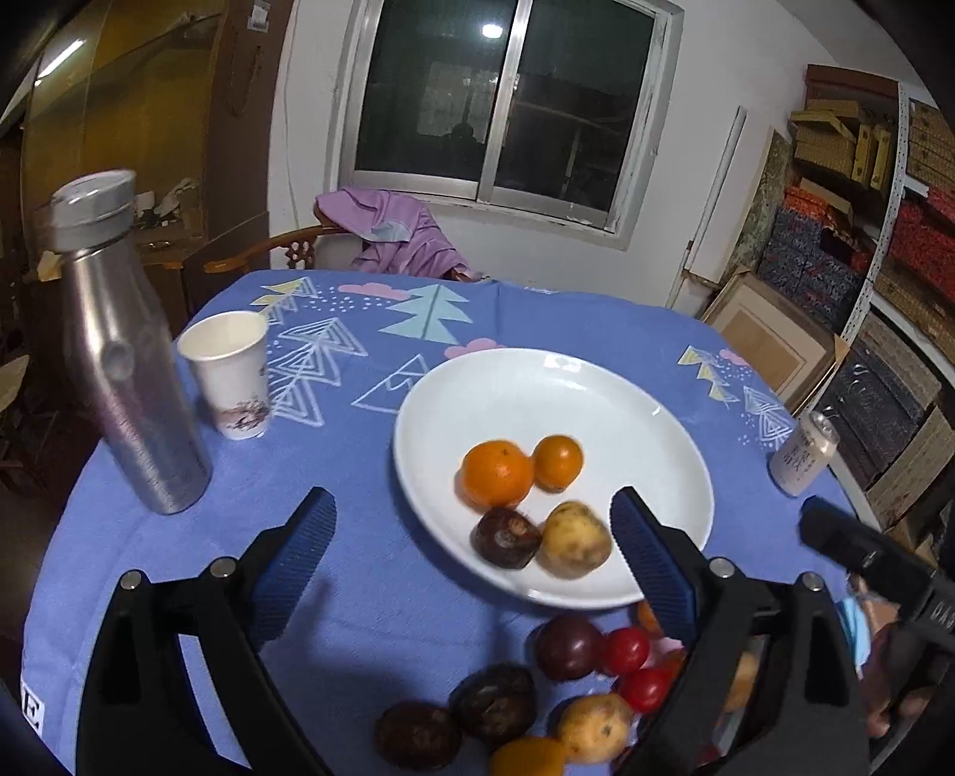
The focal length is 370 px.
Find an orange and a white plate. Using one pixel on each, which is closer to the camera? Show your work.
Orange: at (495, 470), depth ≈ 22.2 cm
White plate: at (515, 394), depth ≈ 33.9 cm
Comparison: 22.2 < 33.9
Closer: orange
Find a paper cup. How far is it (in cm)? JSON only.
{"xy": [210, 346], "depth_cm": 23.5}
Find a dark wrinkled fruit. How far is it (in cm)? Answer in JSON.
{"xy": [495, 704], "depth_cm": 13.0}
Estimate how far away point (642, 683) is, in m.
0.138
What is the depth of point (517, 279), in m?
1.360
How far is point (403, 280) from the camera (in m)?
0.514
